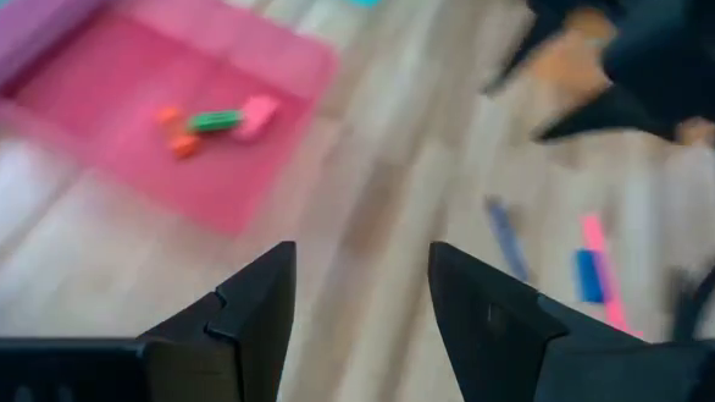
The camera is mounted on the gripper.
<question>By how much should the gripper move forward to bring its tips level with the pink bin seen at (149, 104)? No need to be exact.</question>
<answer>28 centimetres</answer>
